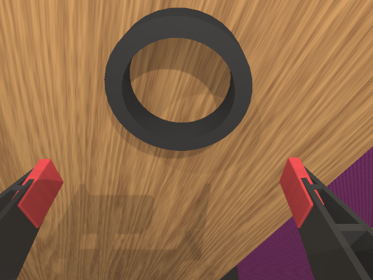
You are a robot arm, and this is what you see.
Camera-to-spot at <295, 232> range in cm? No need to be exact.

Around 209 centimetres.

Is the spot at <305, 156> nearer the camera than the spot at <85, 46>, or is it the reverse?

That's the spot at <85, 46>.

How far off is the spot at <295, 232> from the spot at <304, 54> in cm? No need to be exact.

Around 234 centimetres, point to point.

